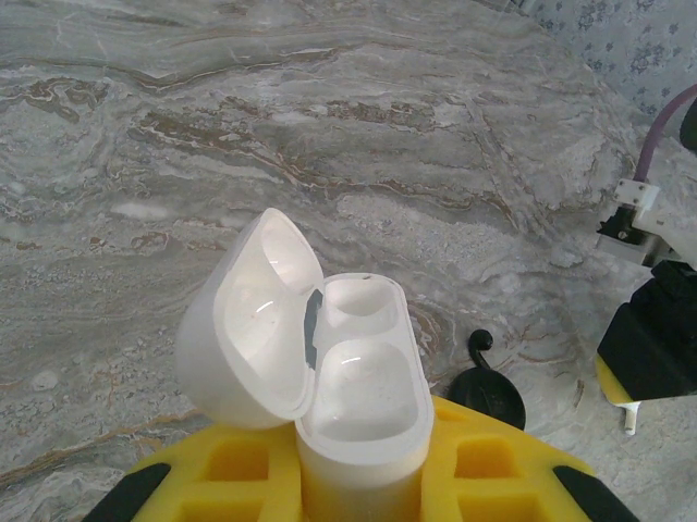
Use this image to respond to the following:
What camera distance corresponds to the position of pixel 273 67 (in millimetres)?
400

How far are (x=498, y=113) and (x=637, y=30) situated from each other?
0.337 metres

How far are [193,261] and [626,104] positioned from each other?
636mm

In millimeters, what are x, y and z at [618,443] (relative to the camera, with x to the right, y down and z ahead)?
(183, 122, 284)

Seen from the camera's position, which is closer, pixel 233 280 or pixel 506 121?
pixel 233 280

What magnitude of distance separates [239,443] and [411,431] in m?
0.029

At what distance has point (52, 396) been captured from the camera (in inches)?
8.02

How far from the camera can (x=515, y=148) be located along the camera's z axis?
0.448 metres

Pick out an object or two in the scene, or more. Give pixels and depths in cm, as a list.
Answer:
- charging case (359, 397): 7.0 cm

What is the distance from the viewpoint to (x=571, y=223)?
0.404m

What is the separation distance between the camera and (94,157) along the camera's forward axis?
28.6cm

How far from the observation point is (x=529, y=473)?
0.062m

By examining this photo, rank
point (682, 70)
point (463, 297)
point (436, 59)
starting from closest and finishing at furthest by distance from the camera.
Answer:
point (463, 297)
point (436, 59)
point (682, 70)

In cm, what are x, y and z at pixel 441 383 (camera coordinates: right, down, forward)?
(6.0, 7.7, 26.9)

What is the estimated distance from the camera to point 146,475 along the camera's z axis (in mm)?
62

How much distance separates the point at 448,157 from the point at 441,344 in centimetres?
19.7

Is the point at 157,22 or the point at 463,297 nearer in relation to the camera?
the point at 463,297

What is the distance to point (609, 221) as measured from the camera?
269 millimetres
